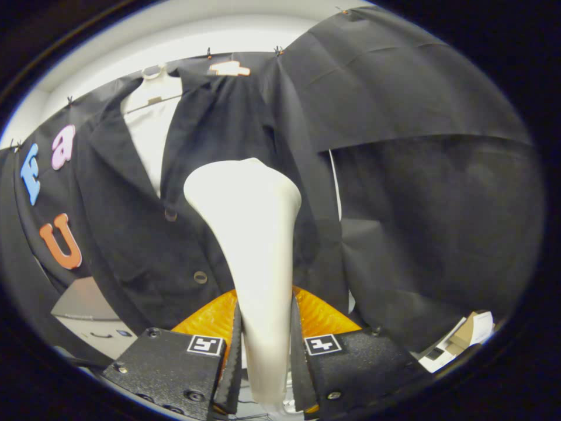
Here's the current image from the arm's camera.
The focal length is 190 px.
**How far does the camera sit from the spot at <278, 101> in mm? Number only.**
824

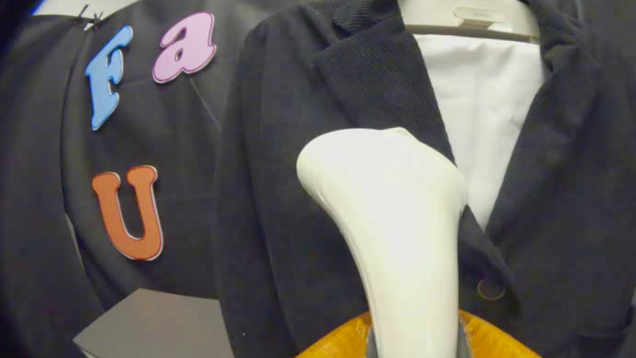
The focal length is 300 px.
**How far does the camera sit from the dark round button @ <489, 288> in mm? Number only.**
166

